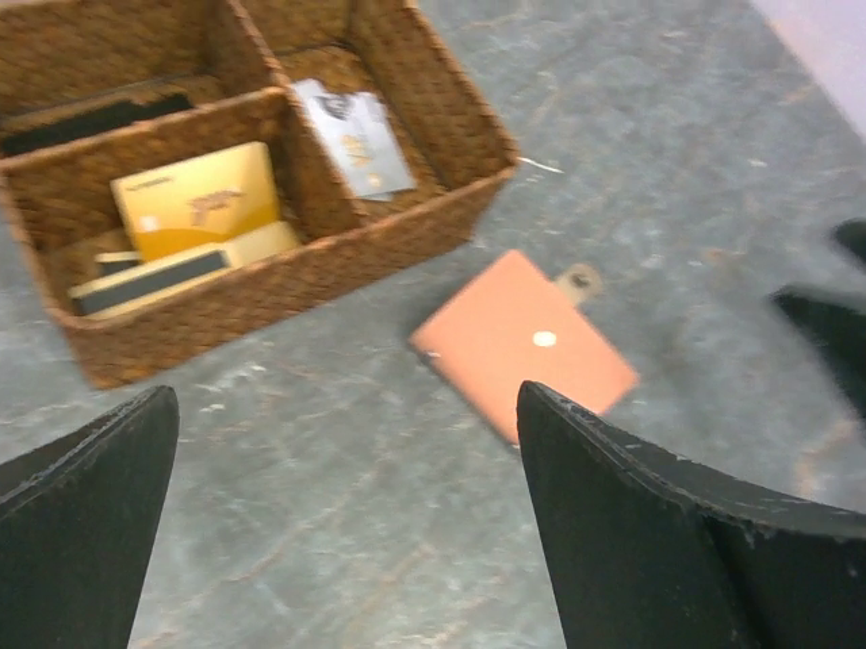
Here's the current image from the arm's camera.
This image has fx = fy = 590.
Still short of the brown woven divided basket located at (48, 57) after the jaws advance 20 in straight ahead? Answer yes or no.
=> No.
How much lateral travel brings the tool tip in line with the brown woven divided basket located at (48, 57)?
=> Left: 0.170 m.
